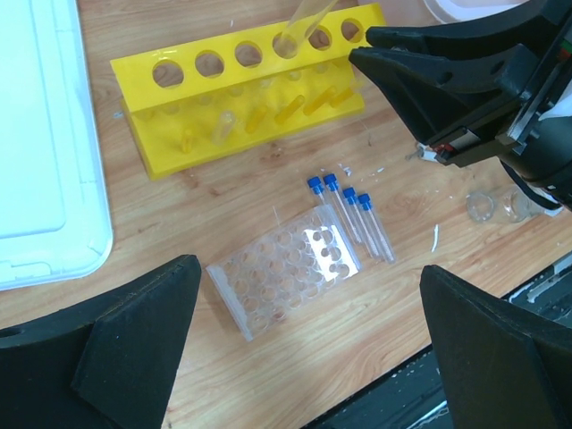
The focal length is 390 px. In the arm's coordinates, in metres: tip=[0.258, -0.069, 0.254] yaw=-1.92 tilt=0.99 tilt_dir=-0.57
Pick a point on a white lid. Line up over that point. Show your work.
White lid: at (12, 155)
Spot straight below the gripper: (232, 255)
Offset right in the image ≈ -0.187 m
Offset up in the image ≈ 0.081 m
Image right, in the arm's axes = (cos(yaw), sin(yaw)) = (cos(-1.92), sin(-1.92)) = (-0.342, -0.940)
Image up, in the arm's axes = (-sin(yaw), cos(yaw)) = (0.940, -0.342)
Move = offset right · image right + offset up · image up = -0.187 · (-0.342, -0.940) + 0.081 · (0.940, -0.342) = (0.140, 0.148) m
Goal = tip + move = (0.258, -0.069) + (0.140, 0.148) = (0.398, 0.079) m
Length of the move = √(0.140² + 0.148²) = 0.204 m
Lined up before the move (within 0.02 m)? 0.204 ≥ 0.02, so no
